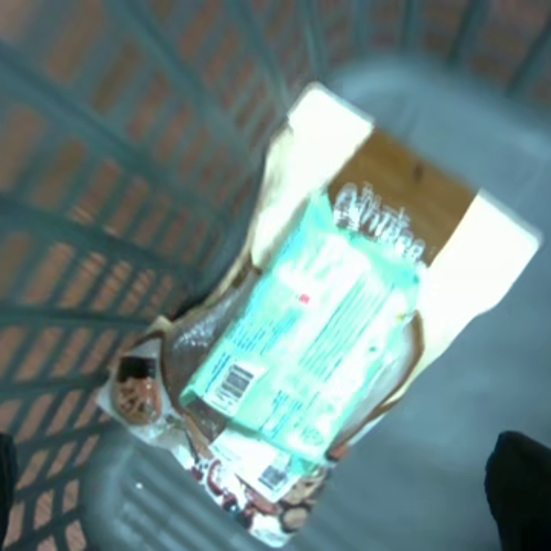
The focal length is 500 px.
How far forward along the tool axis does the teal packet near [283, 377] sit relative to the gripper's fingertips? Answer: 13.0 centimeters
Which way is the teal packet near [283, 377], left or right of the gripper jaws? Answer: Right
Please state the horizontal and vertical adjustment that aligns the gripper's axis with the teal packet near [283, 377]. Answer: Right by 1.9 centimeters, then down by 8.2 centimeters
